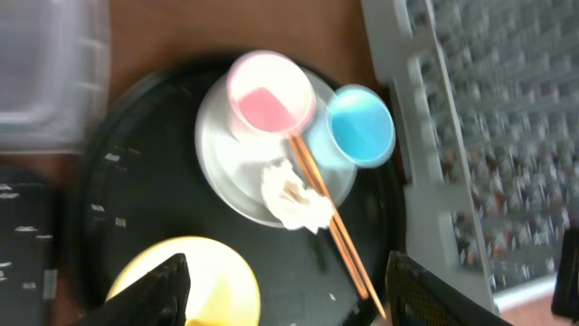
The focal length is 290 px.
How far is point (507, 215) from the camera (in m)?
0.44
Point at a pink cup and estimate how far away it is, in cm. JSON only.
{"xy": [270, 91], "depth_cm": 28.2}
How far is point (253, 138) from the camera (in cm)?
28.2
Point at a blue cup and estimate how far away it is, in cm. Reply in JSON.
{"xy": [350, 134], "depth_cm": 32.9}
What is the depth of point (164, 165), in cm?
30.2
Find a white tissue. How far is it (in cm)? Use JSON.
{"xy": [302, 208], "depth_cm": 29.7}
